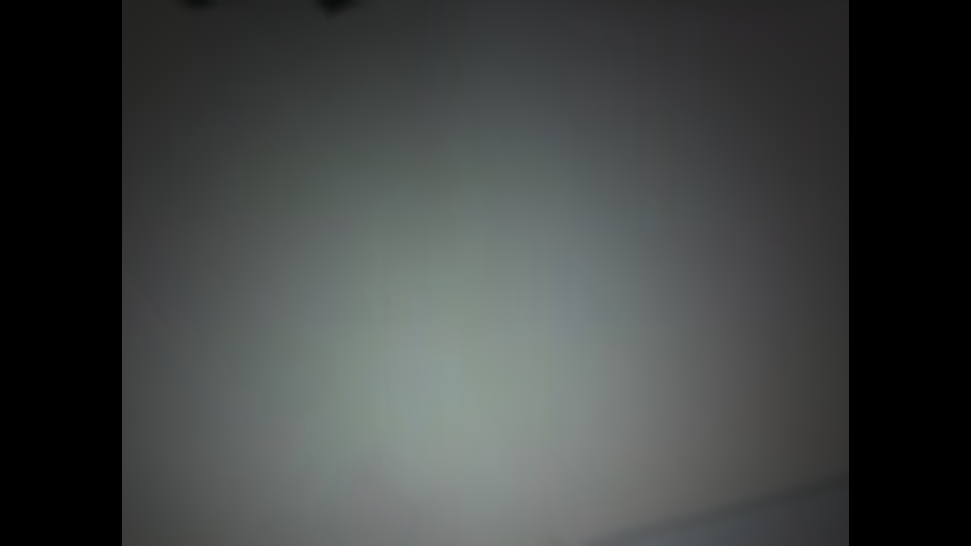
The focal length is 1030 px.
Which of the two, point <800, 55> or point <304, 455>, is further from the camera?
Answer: Point <304, 455>.
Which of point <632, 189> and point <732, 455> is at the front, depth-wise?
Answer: Point <632, 189>.
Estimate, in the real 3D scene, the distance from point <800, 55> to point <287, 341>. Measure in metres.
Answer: 0.198 m.
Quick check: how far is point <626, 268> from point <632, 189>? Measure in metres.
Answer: 0.031 m.
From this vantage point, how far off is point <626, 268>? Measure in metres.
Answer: 0.357 m.
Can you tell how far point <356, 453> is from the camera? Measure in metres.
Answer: 0.400 m.
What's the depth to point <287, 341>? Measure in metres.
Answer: 0.370 m.
